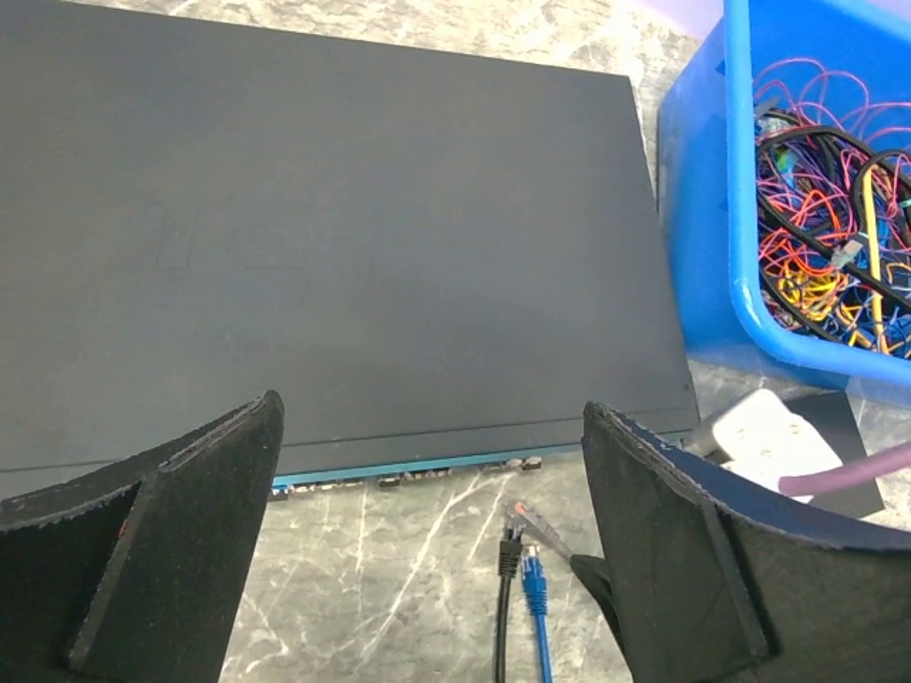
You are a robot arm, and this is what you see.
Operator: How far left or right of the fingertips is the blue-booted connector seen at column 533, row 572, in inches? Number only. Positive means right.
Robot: 2.3
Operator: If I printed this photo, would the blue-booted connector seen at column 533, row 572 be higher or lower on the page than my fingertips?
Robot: lower
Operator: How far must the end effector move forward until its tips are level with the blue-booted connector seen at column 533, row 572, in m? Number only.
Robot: 0.036
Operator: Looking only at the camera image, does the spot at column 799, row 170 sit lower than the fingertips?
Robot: no
